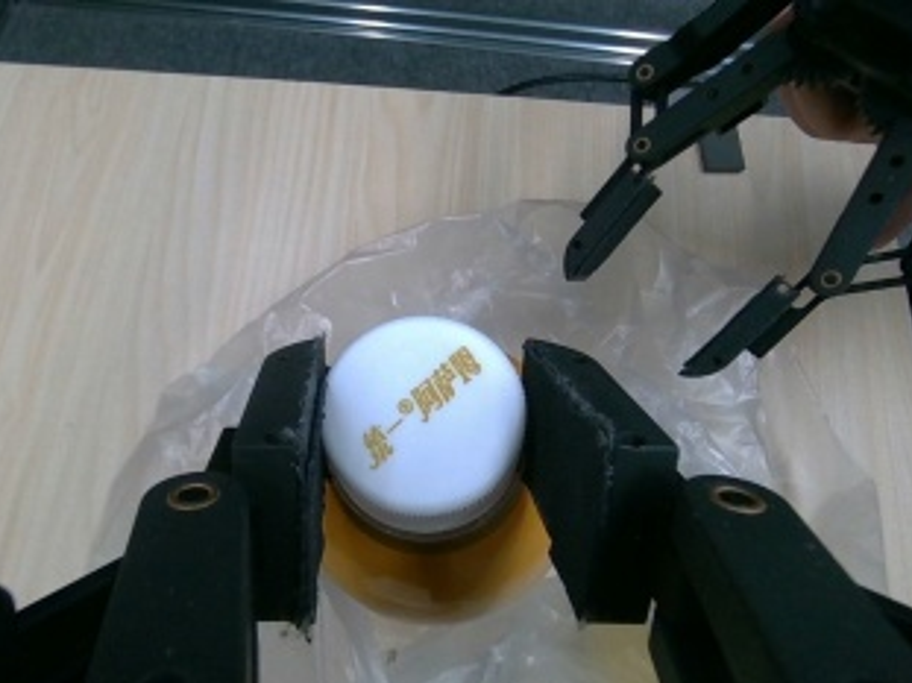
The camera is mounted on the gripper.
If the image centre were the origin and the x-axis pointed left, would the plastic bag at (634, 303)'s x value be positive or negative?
negative
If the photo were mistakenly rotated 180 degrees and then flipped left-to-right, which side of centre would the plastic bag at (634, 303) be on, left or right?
right
